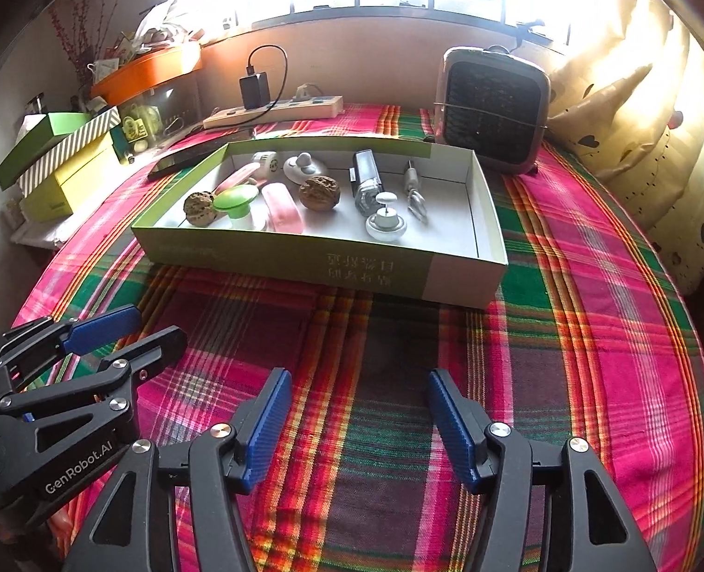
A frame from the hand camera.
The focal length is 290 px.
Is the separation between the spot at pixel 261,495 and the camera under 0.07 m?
nope
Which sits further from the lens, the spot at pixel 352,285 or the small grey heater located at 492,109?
the small grey heater located at 492,109
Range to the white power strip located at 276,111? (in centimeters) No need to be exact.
40 cm
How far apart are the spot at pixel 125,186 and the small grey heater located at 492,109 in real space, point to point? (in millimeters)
488 mm
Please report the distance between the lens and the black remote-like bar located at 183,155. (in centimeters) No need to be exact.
32 cm
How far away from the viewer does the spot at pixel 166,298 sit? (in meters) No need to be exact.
0.16 m
